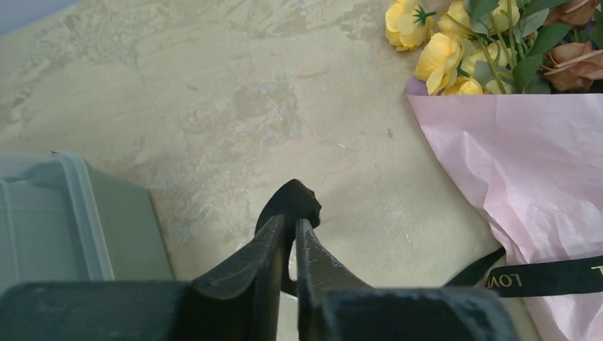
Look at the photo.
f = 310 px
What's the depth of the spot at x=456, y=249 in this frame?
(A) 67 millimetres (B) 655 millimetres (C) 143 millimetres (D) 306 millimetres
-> D
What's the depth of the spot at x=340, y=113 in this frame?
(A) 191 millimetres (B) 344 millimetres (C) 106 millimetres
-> B
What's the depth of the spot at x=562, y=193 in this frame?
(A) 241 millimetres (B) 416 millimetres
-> A
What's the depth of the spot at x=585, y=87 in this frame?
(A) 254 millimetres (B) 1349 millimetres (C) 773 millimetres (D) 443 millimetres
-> A
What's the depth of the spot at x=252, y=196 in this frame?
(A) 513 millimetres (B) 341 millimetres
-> B
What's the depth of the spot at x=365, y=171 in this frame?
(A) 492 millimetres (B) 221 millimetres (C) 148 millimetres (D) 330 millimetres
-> D
